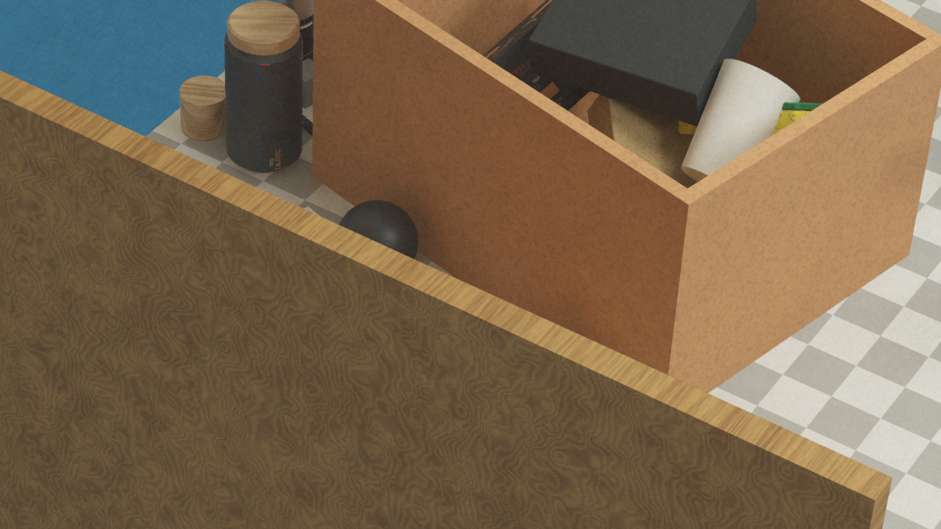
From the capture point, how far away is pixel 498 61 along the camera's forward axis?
7.643 ft

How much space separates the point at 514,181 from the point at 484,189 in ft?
0.14

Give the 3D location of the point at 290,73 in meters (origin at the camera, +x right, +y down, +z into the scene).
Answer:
(-0.147, -0.156, 2.341)

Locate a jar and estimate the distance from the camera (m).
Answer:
(263, 86), 2.338 m

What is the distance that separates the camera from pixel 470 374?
1.59m

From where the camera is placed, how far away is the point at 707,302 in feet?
7.05

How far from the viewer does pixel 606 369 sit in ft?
5.02

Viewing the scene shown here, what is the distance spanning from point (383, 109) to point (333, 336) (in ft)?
2.19

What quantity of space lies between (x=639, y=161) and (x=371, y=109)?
0.965ft

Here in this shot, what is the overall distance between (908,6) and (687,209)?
0.65m

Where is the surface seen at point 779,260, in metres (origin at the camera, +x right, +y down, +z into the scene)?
(0.237, -0.003, 2.199)

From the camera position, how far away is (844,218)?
2242 mm

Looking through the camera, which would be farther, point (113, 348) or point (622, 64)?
point (622, 64)

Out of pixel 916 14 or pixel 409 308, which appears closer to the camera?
pixel 409 308

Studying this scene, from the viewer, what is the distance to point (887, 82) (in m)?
2.18

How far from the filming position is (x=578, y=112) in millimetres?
2481

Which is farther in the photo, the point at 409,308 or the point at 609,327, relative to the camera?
the point at 609,327

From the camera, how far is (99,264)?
1.72 m
